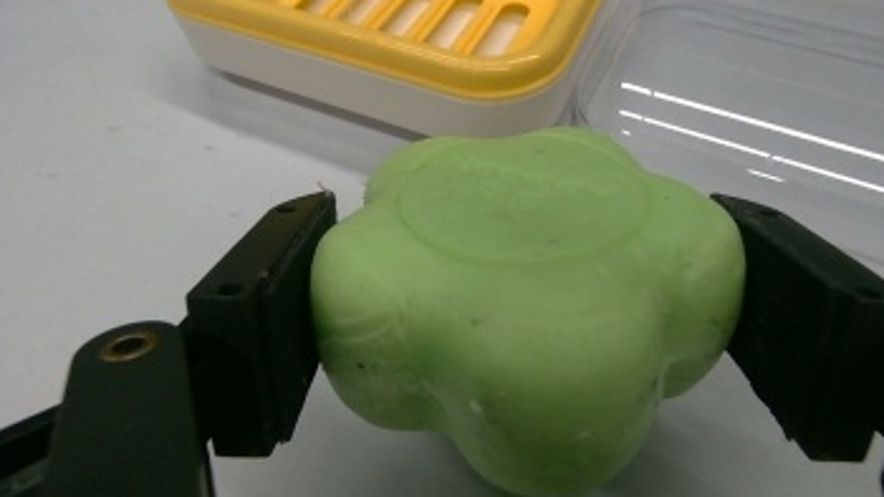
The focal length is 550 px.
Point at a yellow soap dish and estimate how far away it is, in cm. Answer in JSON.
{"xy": [410, 13], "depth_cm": 19.5}
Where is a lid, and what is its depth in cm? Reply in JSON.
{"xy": [801, 89], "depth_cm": 17.3}
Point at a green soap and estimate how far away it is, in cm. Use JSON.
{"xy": [529, 268], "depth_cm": 6.9}
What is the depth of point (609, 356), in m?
0.062
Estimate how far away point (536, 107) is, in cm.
14.3
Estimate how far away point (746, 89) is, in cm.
17.4
